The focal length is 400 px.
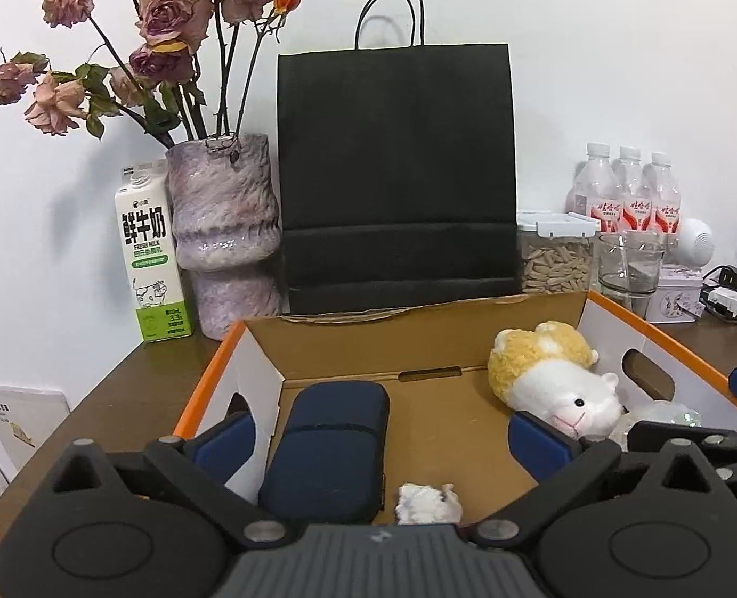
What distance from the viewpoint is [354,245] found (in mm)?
432

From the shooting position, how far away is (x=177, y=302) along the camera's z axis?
0.48m

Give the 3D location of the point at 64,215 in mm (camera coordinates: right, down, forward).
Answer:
(-531, -151, 535)

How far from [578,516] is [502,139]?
402mm

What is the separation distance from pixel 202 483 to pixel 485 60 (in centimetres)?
43.8

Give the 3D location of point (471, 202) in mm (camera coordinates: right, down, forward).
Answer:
(110, -105, 411)

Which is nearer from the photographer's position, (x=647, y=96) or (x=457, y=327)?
(x=457, y=327)

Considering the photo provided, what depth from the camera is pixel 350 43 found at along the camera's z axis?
452mm

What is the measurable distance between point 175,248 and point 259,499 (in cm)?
36.2

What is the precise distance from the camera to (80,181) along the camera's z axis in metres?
0.52

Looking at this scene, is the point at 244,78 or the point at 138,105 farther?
the point at 244,78

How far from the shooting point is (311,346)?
13.78 inches

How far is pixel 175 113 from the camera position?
390mm

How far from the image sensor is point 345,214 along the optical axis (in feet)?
1.39

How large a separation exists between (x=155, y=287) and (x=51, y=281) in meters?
0.34

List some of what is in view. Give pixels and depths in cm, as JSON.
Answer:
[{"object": "open cardboard box", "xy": [429, 334], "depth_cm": 35.5}, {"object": "mottled purple vase", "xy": [224, 238], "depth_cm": 41.9}, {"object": "white-and-green milk carton", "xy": [149, 259], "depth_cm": 45.5}, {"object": "navy zip case", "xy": [333, 445], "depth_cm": 23.4}, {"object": "black paper bag", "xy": [397, 174], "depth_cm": 41.0}]

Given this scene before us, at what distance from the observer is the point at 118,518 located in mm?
52

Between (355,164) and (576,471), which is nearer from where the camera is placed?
(576,471)
